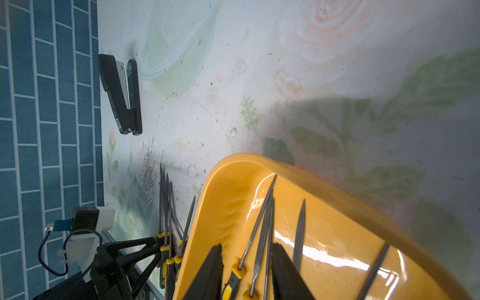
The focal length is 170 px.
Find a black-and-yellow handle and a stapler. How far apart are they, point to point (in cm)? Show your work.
Black-and-yellow handle: pixel (230, 290), depth ~ 19.6 cm
Stapler: pixel (124, 99), depth ~ 34.6 cm
Gap in the image plane ~ 34.1 cm
Depth gap = 34.6 - 19.6 = 15.0 cm
Straight-line distance = sqrt(gap in the image plane**2 + depth gap**2) = sqrt(34.1**2 + 15.0**2) = 37.3 cm
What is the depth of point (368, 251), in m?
0.128
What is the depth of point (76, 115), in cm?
54.3
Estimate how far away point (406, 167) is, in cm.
11.7
